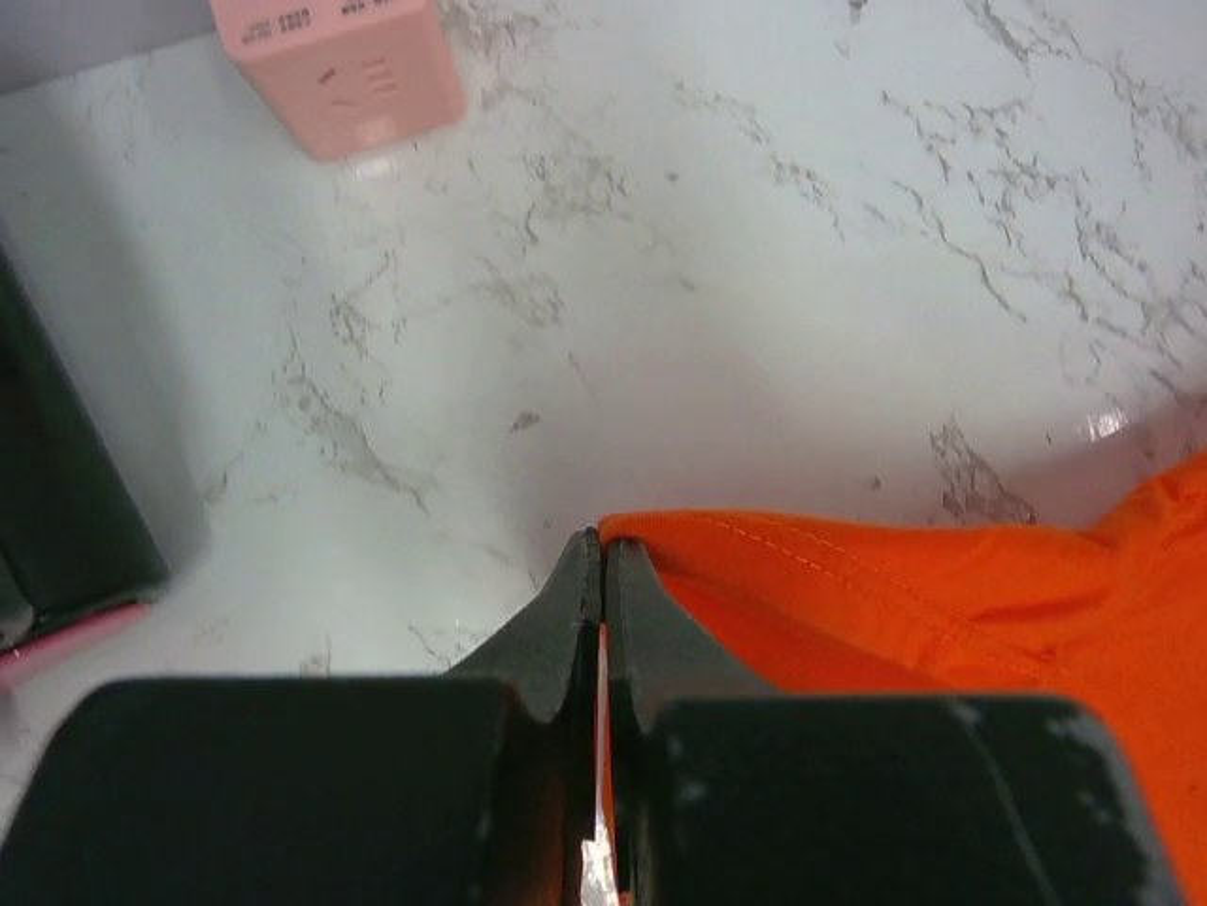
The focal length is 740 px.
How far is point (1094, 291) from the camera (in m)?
0.267
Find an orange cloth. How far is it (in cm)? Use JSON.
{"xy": [1091, 618], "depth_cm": 23.6}
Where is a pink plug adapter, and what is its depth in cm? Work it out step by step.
Location: (359, 74)
Edge pixels: (249, 80), (457, 80)
Span in pixels = 457 - 249 = 208 px
Actual span ≈ 6.4 cm
Distance = focal length × actual span / span in pixels = 740 × 6.4 / 208 = 22.8 cm
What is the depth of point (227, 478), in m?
0.257
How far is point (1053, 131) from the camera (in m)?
0.270
